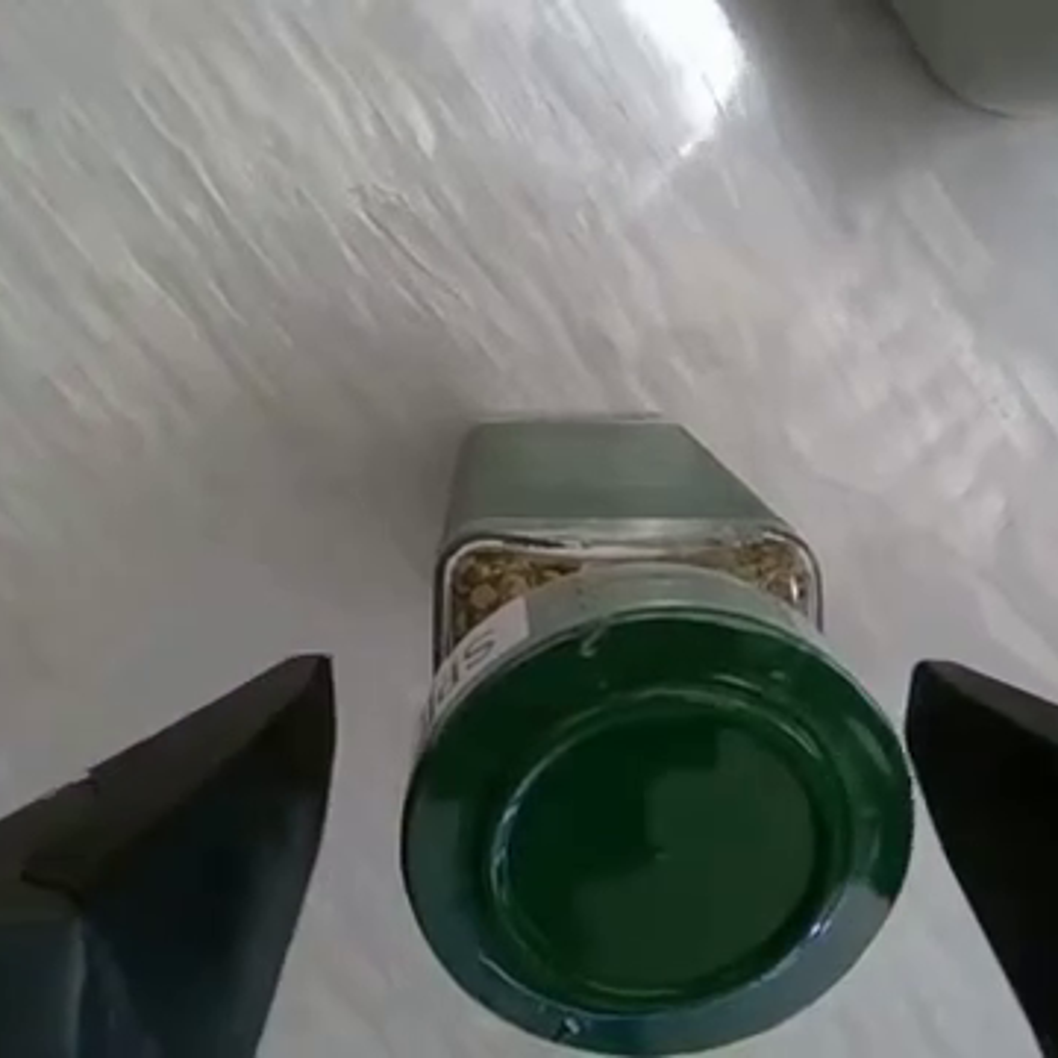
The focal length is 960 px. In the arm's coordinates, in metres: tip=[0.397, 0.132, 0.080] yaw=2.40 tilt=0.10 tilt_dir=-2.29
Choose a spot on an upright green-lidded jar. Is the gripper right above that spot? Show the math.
Upright green-lidded jar: pixel (645, 739)
Where the gripper would land: (625, 694)
Offset right in the picture ≈ -0.001 m
Offset up in the picture ≈ 0.010 m (measured in the arm's xy plane; from this camera angle, the point appears below the landing spot)
Picture right, in the arm's axes = (cos(yaw), sin(yaw)) = (cos(2.40), sin(2.40)) = (-0.737, 0.675)
Picture up, in the arm's axes = (-sin(yaw), cos(yaw)) = (-0.675, -0.737)
Move = offset right · picture right + offset up · picture up = -0.001 · (-0.737, 0.675) + 0.010 · (-0.675, -0.737) = (-0.006, -0.008) m
New position = tip + move = (0.397, 0.132) + (-0.006, -0.008) = (0.391, 0.124) m
Length of the move = √((-0.006)² + (-0.008)²) = 0.010 m
Lined up (within 0.02 m)? 0.010 < 0.02, so yes
